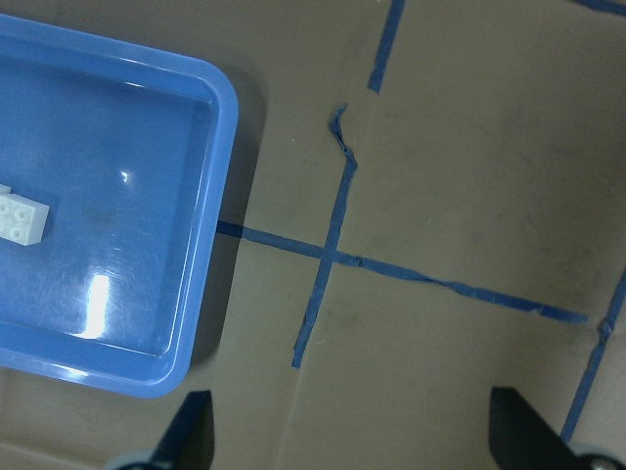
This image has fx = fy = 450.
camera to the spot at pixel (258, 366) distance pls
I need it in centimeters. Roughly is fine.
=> About 39 centimeters.
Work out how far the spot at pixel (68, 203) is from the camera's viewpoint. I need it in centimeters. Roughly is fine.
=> About 37 centimeters.
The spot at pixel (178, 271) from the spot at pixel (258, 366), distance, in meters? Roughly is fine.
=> About 0.11 meters.
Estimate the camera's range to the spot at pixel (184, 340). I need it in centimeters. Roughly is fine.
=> About 36 centimeters.
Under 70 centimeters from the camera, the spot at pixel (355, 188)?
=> Yes.
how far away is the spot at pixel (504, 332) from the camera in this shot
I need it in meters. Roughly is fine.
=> About 0.38 meters.
